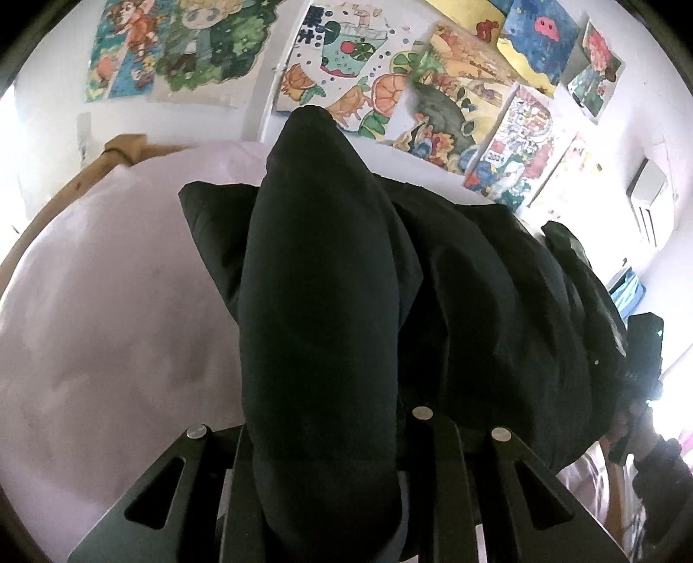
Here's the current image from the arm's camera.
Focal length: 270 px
How far is the large black garment at (476, 282) from where the picture was taken?
A) 39.6 cm
B) 14.8 cm
C) 64.6 cm
D) 24.2 cm
B
Depth reading at point (478, 145)?
A) 56.6 cm
B) 124.0 cm
A
How far would I have to move to get from the large black garment at (476, 282) to point (205, 105) in a straight line?
A) 60.4 cm
B) 32.0 cm
C) 113.9 cm
D) 17.0 cm
A
